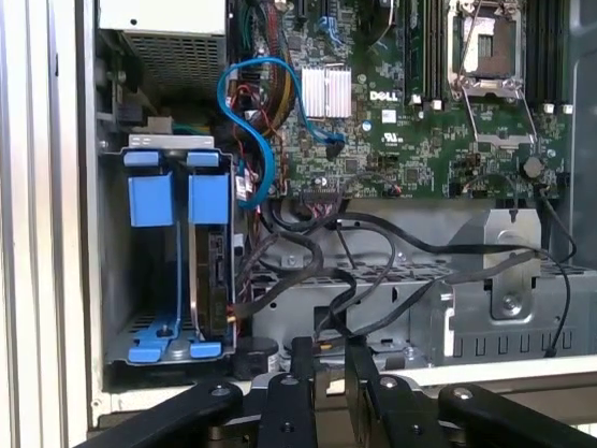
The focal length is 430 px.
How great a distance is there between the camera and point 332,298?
304 millimetres

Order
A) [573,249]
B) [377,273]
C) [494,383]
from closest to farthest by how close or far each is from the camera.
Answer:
[494,383]
[377,273]
[573,249]

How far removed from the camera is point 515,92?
40.0 centimetres

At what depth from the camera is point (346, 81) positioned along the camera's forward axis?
37.3 cm

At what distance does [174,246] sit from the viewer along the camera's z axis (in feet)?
1.225

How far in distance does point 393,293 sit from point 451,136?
6.94 inches

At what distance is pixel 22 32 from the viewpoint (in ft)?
1.139

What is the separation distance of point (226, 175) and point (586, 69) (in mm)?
373

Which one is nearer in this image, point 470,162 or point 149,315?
point 149,315

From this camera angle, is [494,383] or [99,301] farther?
[494,383]

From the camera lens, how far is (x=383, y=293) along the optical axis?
310mm

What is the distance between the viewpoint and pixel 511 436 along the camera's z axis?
92 mm

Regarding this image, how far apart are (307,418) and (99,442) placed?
0.044 meters

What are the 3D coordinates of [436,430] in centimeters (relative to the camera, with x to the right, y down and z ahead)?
(2.9, 4.3, 8.9)

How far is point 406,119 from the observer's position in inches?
15.35

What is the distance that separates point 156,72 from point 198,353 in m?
0.180

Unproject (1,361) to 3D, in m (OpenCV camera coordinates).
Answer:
(-0.252, 0.117, 0.354)

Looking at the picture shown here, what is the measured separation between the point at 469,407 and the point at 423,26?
339 millimetres

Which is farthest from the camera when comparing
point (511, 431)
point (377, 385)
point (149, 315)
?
point (149, 315)

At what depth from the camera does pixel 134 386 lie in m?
0.218

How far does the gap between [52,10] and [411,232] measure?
1.222 ft

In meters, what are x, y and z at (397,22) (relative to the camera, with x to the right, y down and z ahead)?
(0.089, -0.180, 0.379)

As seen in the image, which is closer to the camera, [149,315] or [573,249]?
[149,315]
